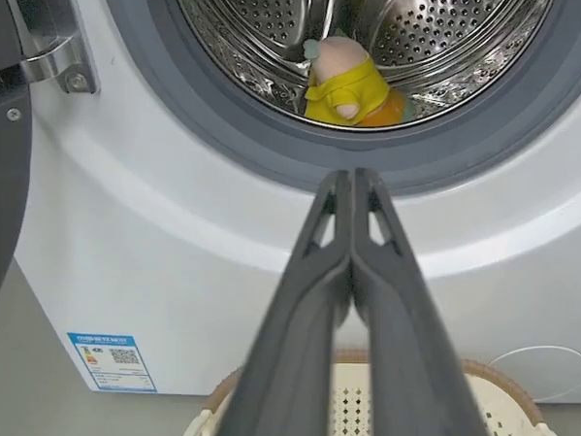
Does the spot at (19, 20) or the doll at (343, 91) sit farther from the camera?

the doll at (343, 91)

The spot at (375, 135) and the spot at (92, 421): which is further from the camera?

the spot at (92, 421)

how far behind the spot at (435, 256), depth-wise, is the spot at (19, 337) (centimeters)? Round it.

30 centimetres

What is the distance between the camera and the spot at (170, 117) (centimeters)? Round it.

36 centimetres

camera to the spot at (542, 201) distance pls
(in centimeters) Round it.

36 centimetres

Based on this photo, what's the distance between the spot at (375, 135) and the doll at (343, 91) (centimeters)? Round it.

9 centimetres

